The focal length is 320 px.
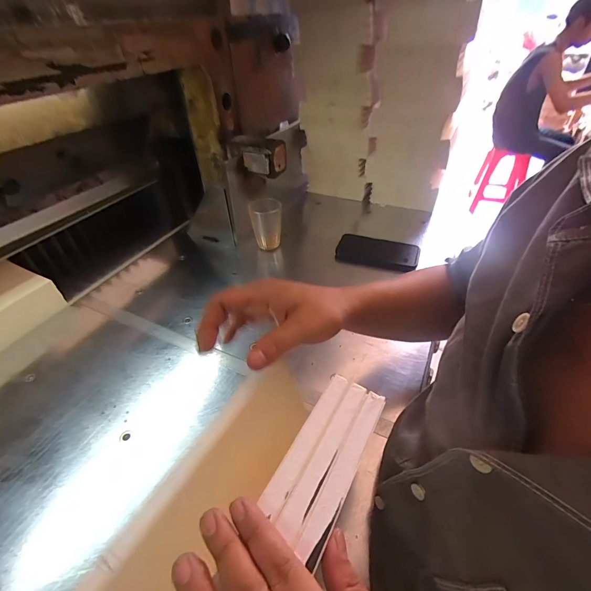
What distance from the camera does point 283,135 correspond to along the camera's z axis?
2.408 feet

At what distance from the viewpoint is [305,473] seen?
0.742 feet

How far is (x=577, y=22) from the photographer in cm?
134.7

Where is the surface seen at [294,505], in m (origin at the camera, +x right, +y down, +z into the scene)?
(-0.001, 0.140, 0.213)

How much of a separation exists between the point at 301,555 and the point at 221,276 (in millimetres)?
572

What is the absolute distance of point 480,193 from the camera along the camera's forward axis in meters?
2.107

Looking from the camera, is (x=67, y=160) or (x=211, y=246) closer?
(x=67, y=160)

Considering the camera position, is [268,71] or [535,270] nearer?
[535,270]

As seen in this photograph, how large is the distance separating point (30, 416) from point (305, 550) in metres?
0.412

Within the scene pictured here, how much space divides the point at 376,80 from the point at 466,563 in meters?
0.757

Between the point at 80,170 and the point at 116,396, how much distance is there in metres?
0.359

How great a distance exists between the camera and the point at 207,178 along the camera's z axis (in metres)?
0.659

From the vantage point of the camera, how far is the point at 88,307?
562mm

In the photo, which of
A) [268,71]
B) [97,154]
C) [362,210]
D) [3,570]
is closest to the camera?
[3,570]

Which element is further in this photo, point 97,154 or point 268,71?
point 268,71

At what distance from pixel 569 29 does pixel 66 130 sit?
1992mm

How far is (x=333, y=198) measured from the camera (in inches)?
33.16

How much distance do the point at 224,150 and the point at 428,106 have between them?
41.8cm

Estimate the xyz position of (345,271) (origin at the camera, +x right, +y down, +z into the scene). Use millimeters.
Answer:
(112, -54, 712)

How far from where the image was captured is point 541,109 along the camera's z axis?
5.523ft

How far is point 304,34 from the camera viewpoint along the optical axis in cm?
65.4

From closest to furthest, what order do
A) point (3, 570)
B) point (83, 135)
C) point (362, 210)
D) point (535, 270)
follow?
1. point (535, 270)
2. point (3, 570)
3. point (83, 135)
4. point (362, 210)

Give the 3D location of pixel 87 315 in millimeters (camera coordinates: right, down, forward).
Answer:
(-362, 35, 553)
